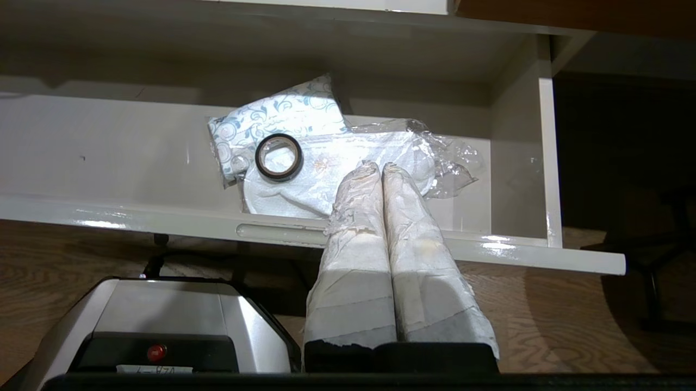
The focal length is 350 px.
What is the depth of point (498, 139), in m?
0.516
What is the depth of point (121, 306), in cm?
61.6
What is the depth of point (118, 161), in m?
0.539
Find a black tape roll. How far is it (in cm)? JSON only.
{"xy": [279, 140], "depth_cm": 47.7}
